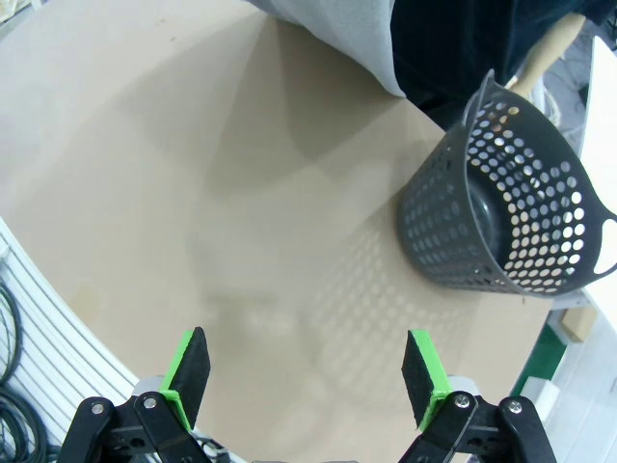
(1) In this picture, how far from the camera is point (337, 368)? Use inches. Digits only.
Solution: 17.3
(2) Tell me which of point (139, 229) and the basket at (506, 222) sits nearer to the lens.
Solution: point (139, 229)
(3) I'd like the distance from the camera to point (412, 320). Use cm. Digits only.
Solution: 47.2
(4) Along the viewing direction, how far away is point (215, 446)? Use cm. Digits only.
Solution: 48.0
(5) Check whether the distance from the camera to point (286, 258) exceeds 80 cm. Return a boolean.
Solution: False
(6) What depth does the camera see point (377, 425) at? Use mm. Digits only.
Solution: 434
